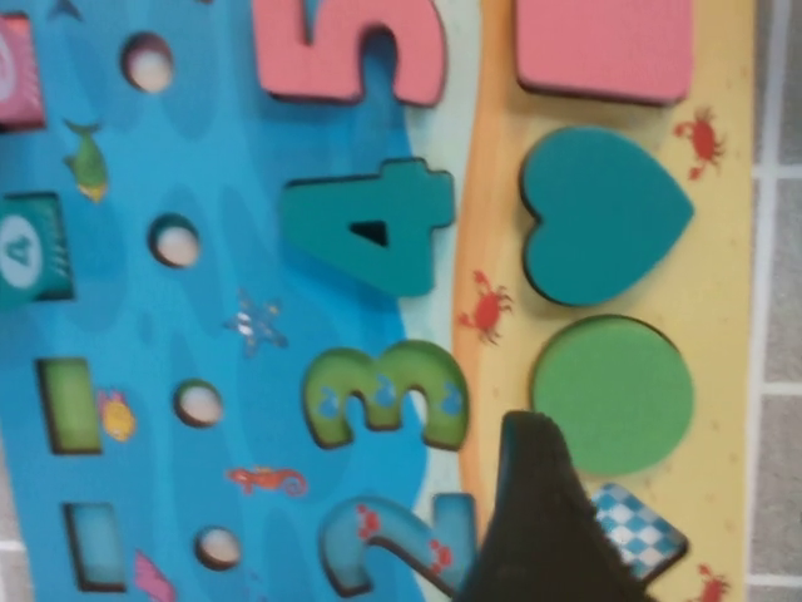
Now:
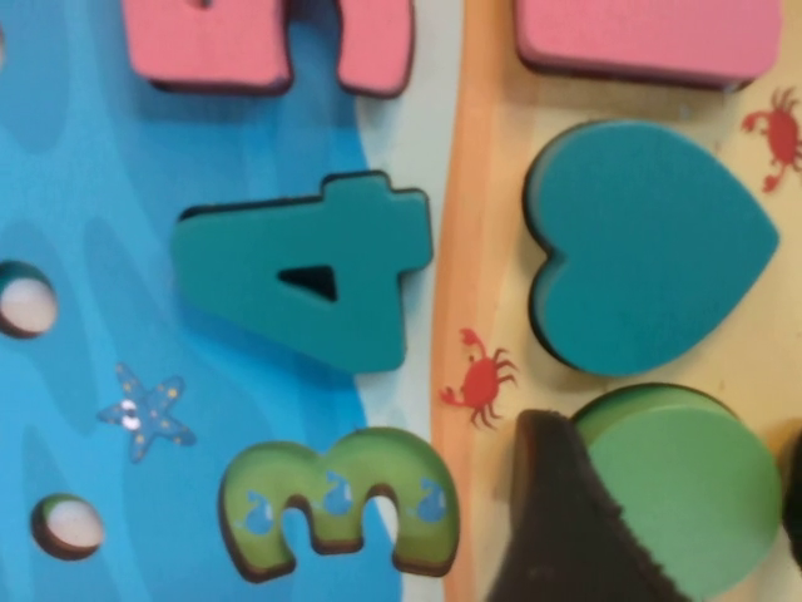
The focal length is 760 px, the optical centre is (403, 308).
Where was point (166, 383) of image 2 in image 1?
[269, 302]
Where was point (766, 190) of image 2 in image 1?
[691, 178]
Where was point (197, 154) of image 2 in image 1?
[298, 144]
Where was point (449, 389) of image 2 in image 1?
[464, 314]
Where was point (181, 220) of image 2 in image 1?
[285, 188]
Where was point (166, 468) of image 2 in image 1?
[266, 363]
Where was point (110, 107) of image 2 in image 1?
[242, 111]
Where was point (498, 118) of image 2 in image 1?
[503, 123]
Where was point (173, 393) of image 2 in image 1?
[274, 310]
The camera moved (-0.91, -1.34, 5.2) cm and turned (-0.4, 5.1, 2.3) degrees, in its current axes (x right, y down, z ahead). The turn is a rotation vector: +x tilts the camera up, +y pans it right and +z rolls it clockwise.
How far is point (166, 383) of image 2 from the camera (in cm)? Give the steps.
Same point in image 1: (269, 302)
Lens distortion: small
Without the rotation = (269, 302) rotated by (0.4, -5.1, -2.3) degrees = (198, 303)
Shift in y = 303 - 383 = -80 px
Pixels from centre = 303 - 308 = -5 px
Depth = (focal length * move down - pixels from centre * move ahead) / shift = (760 * (-1.34) - (-5) * 5.2) / (-80) = (-1018.4 - (-26)) / (-80) = -992.4 / (-80) = 12.4 cm
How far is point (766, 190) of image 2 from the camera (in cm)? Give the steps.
Same point in image 1: (691, 178)
Lens distortion: small
Without the rotation = (691, 178) rotated by (0.4, -5.1, -2.3) degrees = (611, 167)
Shift in x = 611 - 766 = -155 px
Pixels from centre = 611 - 403 = 208 px
Depth = (focal length * move right - pixels from centre * move ahead) / shift = (760 * (-0.91) - 208 * 5.2) / (-155) = (-691.6 - 1081.6) / (-155) = -1773.2 / (-155) = 11.4 cm
